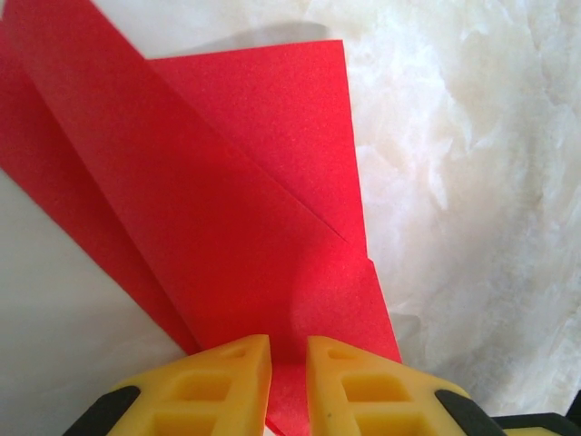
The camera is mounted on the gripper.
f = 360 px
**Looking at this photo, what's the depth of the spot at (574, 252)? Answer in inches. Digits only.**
8.6

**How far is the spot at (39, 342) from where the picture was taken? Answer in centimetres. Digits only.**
6.4

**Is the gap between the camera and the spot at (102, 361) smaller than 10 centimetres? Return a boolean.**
true

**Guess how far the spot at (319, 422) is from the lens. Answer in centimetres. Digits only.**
6.6

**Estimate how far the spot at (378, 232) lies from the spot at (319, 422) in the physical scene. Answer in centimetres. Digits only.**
6.1

